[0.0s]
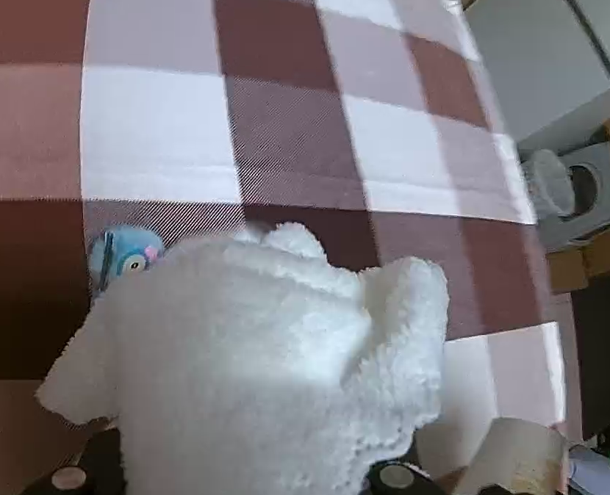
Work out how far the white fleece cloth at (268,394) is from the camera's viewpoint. 3.2 inches
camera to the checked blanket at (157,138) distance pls 11.3 inches
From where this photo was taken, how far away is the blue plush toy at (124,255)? 9.1 inches
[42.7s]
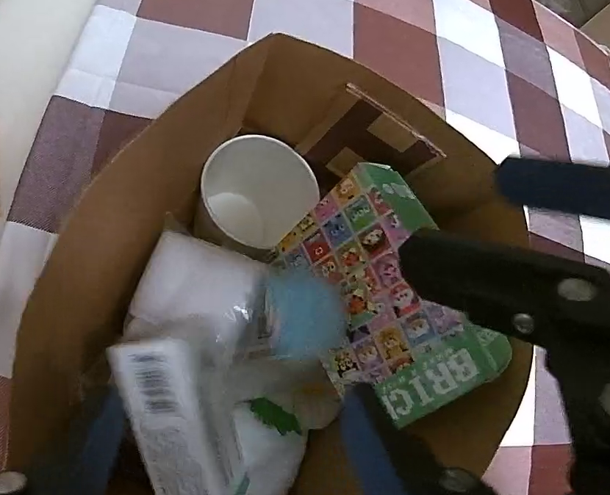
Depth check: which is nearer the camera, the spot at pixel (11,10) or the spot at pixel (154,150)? the spot at pixel (154,150)
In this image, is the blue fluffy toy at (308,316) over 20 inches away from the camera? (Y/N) N
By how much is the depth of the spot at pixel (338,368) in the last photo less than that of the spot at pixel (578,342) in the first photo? 60.5 inches
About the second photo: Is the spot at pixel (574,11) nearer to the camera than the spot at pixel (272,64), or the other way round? the spot at pixel (272,64)
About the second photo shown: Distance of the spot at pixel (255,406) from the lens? 10.1 inches
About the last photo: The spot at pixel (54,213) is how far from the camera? 11.3 inches
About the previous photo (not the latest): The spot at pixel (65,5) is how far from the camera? 11.0 inches
